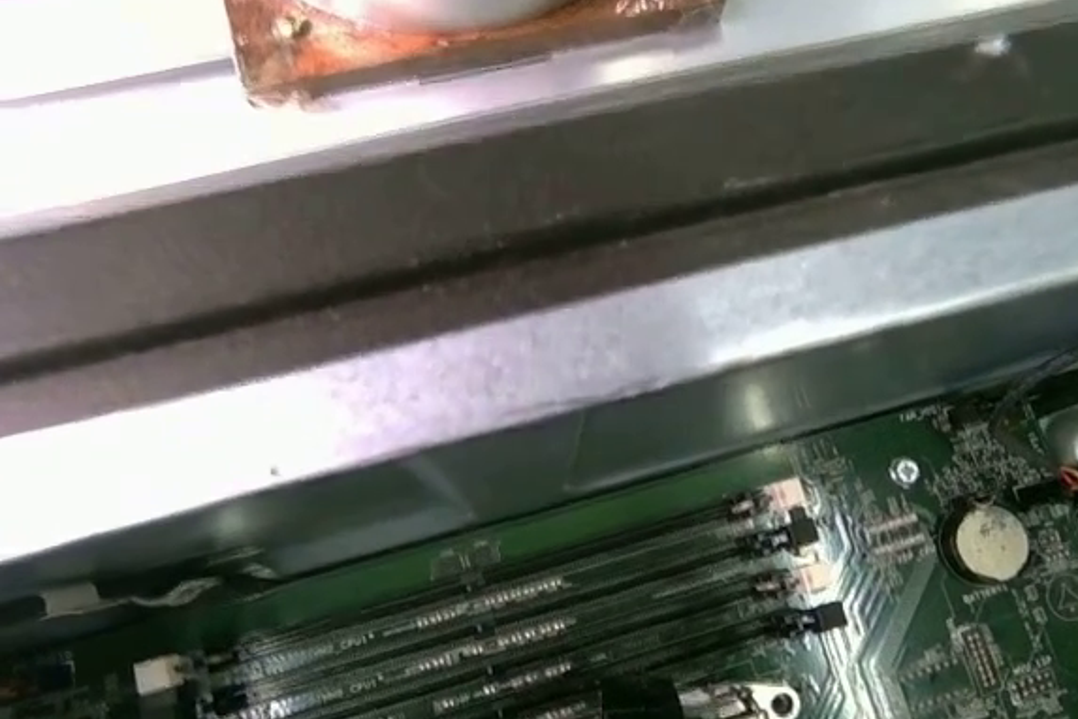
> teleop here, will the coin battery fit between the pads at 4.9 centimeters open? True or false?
True.
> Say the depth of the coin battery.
The coin battery sits about 19.4 centimeters away.
